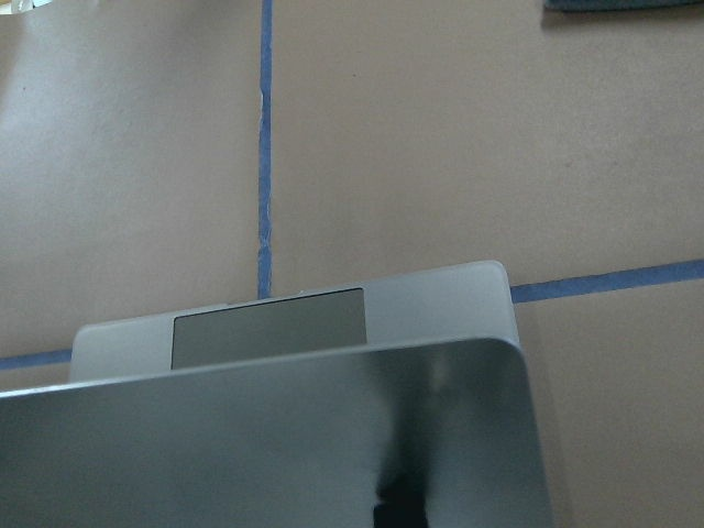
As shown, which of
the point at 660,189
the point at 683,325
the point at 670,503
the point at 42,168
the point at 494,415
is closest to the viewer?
the point at 494,415

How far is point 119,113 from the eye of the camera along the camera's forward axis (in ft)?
1.51

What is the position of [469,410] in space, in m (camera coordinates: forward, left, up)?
(0.146, -0.033, -0.043)

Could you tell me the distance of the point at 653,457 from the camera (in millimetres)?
244

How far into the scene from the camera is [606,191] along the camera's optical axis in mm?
295

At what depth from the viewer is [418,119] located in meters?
0.35

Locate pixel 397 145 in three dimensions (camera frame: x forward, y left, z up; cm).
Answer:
(35.3, -3.1, 8.1)

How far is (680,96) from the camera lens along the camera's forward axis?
0.30 metres

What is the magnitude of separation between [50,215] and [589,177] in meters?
0.43

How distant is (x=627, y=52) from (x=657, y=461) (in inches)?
9.59

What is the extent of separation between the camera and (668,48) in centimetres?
31.3

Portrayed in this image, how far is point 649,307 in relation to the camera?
267 millimetres

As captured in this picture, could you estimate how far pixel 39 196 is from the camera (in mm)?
456

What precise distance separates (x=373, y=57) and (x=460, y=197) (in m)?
0.14

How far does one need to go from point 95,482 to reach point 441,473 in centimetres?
11.4

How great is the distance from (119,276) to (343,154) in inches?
7.75

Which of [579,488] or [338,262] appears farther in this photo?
[338,262]

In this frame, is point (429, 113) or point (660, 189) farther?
point (429, 113)

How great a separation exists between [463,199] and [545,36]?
0.13 metres

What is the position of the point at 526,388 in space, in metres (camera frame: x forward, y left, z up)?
(0.142, -0.048, -0.035)

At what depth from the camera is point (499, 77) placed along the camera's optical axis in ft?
1.13

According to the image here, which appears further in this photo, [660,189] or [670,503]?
[660,189]

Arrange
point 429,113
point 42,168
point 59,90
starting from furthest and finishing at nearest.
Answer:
point 59,90
point 42,168
point 429,113
